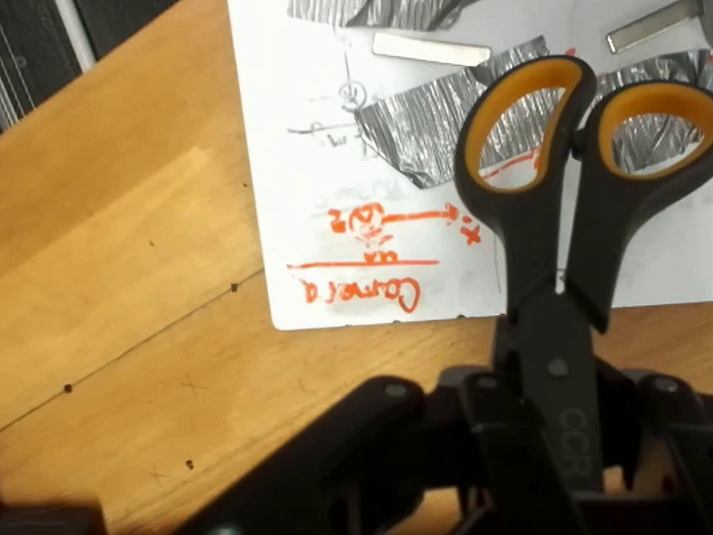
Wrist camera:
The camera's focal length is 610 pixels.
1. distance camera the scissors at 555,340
roughly 13.0 cm
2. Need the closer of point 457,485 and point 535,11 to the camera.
point 457,485
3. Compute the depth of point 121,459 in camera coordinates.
roughly 39.0 cm
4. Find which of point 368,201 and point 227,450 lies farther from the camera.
point 227,450
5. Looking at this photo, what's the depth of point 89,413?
roughly 39.0 cm
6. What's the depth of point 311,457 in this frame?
roughly 10.1 cm
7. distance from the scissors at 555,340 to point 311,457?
roughly 6.0 cm
